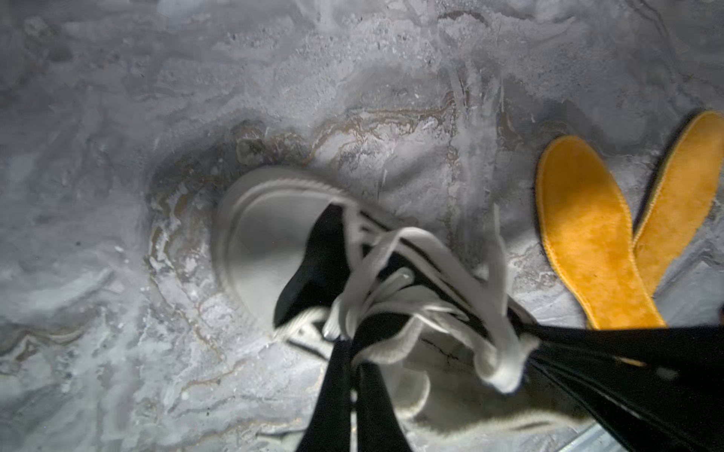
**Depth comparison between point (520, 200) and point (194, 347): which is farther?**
Comparing how far point (520, 200) and point (194, 347) are from the camera, the farther is point (520, 200).

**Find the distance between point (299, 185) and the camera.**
The camera is separated from point (299, 185) by 15.5 cm.

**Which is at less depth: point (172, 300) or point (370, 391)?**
Comparing how far point (172, 300) and point (370, 391) are from the camera, the nearer is point (370, 391).

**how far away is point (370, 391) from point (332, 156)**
The distance from point (332, 156) to point (370, 391) is 12.7 cm.

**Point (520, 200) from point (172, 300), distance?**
Between point (520, 200) and point (172, 300), the distance is 26.1 cm.

